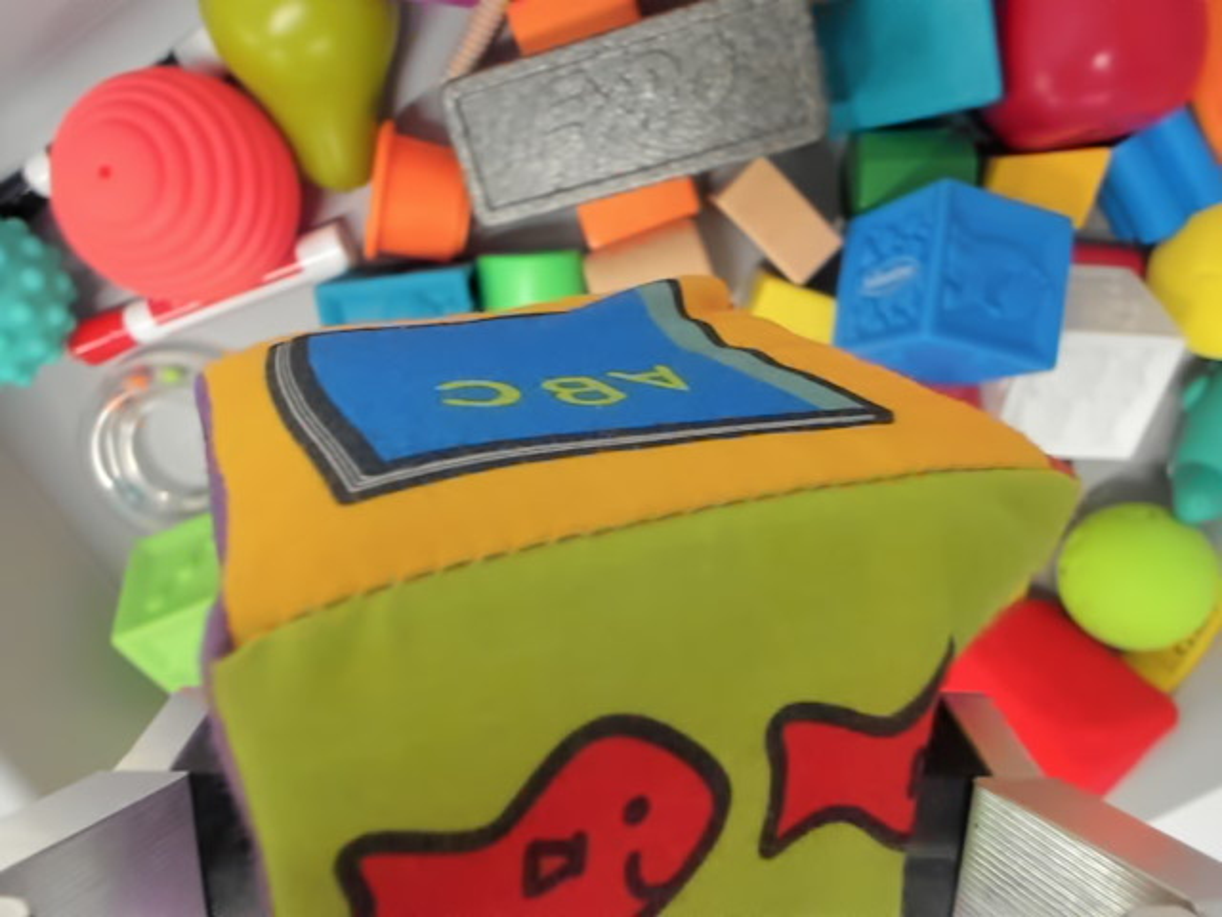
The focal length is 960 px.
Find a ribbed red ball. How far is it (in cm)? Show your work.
Position in the image: (176, 182)
Edges: (171, 66), (180, 307)
Apparent size = √((180 − 171)² + (307 − 66)²) = 241 px
Real size ≈ 8.2 cm
Distance = focal length × real size ÷ apparent size = 960 × 8.2 ÷ 241 = 32.7 cm
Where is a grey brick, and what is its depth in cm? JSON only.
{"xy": [640, 106], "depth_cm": 32.5}
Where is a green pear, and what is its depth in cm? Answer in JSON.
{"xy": [316, 67], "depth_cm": 33.3}
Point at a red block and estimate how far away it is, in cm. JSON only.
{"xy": [1060, 698], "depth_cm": 37.9}
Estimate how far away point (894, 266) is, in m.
0.335
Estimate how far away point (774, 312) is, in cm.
37.3
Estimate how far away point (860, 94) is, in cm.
35.2
